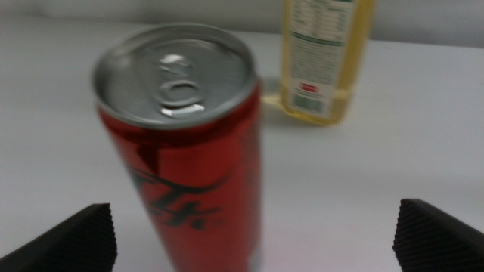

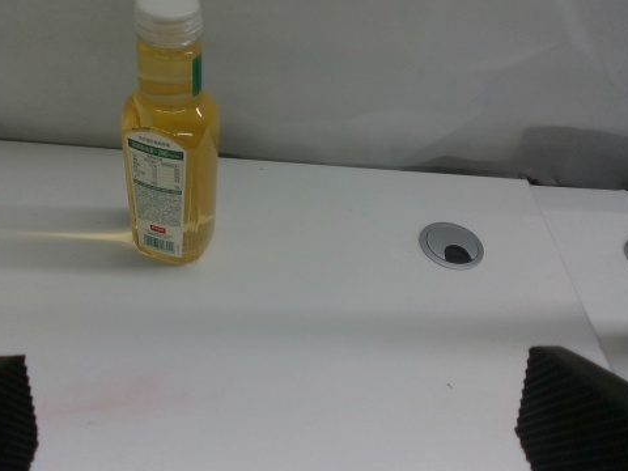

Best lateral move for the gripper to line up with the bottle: left.
